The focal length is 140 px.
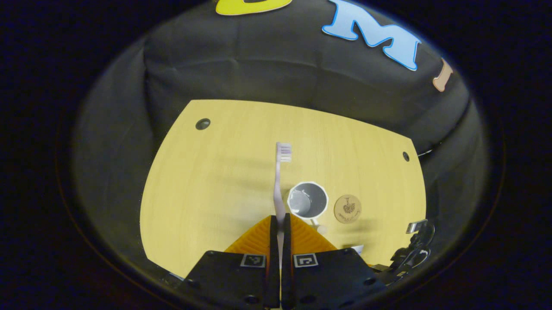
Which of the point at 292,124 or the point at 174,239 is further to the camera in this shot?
the point at 292,124

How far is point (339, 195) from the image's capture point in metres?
0.370

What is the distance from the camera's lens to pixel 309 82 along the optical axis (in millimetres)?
462

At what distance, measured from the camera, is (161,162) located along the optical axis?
0.369m

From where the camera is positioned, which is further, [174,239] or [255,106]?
[255,106]

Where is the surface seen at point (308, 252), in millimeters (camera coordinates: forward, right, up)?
(73, 23, -75)

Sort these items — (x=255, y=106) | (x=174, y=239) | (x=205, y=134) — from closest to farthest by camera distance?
(x=174, y=239) < (x=205, y=134) < (x=255, y=106)

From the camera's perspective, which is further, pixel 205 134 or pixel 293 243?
pixel 205 134

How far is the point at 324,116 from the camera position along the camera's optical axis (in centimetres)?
53.6

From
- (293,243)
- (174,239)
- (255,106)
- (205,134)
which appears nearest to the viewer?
(293,243)

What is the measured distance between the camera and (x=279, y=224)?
0.404 feet

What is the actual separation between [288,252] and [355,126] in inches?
24.28

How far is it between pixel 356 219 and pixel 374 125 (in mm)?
521

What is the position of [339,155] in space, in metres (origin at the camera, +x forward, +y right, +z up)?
(0.442, 0.218, 0.007)

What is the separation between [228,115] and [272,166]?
0.294 metres

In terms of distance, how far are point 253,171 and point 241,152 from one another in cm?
8.2

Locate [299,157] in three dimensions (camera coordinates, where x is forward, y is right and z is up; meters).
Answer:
(0.423, 0.071, 0.000)

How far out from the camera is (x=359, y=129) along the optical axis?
523mm

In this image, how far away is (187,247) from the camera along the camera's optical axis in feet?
0.790

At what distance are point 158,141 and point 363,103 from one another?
1.243 metres

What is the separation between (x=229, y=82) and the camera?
50.2 centimetres

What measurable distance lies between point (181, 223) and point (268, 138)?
0.409 metres

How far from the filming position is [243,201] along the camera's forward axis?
1.112ft
